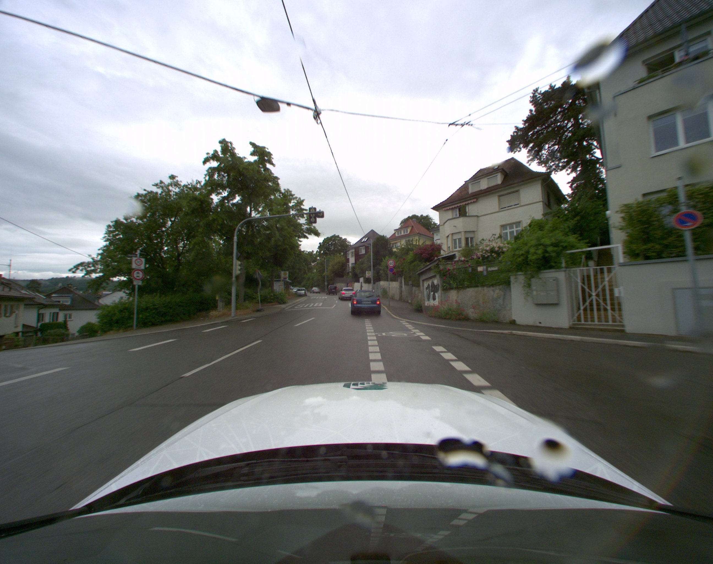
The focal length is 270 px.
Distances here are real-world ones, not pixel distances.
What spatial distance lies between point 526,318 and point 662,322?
3.30 meters

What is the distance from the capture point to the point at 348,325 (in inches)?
419

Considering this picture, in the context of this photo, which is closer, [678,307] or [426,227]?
[678,307]

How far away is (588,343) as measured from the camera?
255 inches

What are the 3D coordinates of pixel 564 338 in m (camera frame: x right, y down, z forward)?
(5.47, 1.55, 7.19)

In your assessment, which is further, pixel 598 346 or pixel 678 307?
pixel 678 307

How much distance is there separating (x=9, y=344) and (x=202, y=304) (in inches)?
559

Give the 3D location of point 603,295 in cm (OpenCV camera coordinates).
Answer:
(954, 59, 1052)

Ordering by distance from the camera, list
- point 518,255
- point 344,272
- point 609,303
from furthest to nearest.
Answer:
point 344,272 > point 518,255 > point 609,303

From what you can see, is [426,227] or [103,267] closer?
[103,267]

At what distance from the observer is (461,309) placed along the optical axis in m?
11.5

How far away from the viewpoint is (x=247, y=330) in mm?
9935

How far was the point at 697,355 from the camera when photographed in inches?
205

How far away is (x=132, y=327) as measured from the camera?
1415cm

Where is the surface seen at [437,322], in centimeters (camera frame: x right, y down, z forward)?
(313, 173, 1098)

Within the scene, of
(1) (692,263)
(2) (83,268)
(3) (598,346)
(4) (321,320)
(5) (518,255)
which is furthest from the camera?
(2) (83,268)

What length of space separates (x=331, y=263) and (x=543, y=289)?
2401 inches

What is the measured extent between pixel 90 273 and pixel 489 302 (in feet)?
75.8

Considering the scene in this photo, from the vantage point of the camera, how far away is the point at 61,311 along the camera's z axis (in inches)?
1765

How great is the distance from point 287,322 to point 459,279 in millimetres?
8148

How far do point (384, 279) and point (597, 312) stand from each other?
2662 centimetres

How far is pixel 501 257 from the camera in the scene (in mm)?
10633

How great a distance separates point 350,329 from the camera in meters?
9.57
